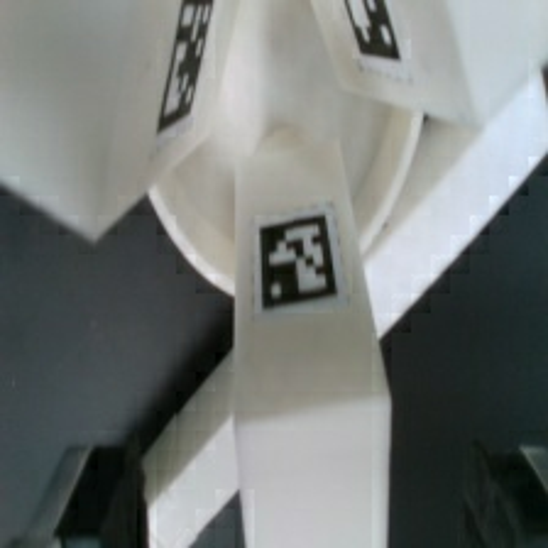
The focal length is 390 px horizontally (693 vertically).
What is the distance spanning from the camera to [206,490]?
16.4cm

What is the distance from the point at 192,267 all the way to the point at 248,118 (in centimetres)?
4.7

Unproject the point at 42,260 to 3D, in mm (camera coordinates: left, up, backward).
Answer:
(97, 2, -161)

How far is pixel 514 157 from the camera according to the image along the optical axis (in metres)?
0.13

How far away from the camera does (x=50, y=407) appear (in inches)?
7.12

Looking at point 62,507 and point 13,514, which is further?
point 13,514

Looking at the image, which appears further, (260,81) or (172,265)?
(172,265)

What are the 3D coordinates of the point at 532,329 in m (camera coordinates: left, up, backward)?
(-0.121, -0.016, -0.185)

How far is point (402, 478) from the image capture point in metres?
0.21

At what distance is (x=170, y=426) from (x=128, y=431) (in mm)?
22

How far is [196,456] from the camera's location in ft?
0.53

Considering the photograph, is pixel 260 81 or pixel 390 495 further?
pixel 390 495

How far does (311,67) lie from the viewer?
0.14m

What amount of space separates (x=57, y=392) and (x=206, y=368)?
68 millimetres

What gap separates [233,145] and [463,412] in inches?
5.49

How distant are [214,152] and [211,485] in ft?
0.26

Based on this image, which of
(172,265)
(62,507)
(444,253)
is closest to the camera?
(62,507)

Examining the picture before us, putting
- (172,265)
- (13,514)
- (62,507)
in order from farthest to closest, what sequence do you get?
(13,514), (172,265), (62,507)

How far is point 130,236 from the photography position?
0.526 ft

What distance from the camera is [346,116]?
0.465 feet

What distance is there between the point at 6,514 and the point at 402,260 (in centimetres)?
20.5

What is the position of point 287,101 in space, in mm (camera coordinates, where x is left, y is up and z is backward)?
(-3, 35, -142)

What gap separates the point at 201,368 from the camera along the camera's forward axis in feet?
0.59
